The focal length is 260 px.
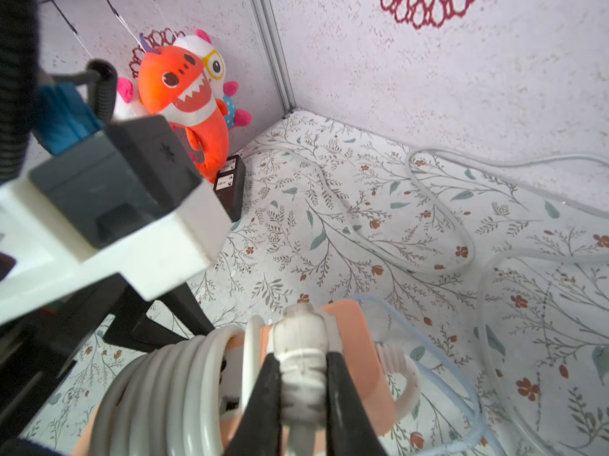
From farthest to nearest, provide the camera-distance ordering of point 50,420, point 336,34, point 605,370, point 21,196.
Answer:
point 336,34 → point 50,420 → point 605,370 → point 21,196

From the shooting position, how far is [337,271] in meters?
0.36

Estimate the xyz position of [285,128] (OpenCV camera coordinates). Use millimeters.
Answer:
(-48, -233, 634)

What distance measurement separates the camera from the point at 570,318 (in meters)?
0.26

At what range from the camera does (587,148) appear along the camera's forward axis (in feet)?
1.05

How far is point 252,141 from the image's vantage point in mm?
636

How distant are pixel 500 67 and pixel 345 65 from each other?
10.76 inches

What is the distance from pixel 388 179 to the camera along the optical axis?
0.44m

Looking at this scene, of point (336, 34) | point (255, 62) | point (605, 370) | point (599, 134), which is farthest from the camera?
point (255, 62)

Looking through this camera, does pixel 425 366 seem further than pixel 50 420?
No

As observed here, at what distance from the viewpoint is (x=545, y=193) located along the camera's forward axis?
35.4cm

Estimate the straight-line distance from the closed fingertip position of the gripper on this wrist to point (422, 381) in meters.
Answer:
0.22

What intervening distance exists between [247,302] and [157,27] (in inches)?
20.13

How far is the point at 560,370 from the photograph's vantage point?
23.8cm

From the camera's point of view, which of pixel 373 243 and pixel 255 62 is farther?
pixel 255 62

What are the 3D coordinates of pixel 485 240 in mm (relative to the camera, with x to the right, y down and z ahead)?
(235, 15, 332)

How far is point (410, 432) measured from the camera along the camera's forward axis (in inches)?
9.35

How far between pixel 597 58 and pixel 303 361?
423 mm

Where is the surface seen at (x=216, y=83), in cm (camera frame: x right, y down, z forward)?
(-18.3, -28.1, 52.7)

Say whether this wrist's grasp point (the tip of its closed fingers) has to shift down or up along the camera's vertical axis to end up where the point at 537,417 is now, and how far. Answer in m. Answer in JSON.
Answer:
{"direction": "down", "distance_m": 0.104}

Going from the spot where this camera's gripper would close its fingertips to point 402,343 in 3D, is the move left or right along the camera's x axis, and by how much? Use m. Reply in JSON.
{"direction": "right", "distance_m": 0.108}

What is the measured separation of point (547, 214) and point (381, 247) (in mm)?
213

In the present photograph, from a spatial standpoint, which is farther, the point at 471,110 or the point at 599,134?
the point at 471,110

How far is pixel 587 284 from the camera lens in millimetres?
274

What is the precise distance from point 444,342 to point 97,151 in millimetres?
320

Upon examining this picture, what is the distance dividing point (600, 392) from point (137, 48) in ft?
2.48

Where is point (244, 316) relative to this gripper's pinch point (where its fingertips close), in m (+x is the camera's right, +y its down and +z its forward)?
(-0.082, 0.064, 0.255)
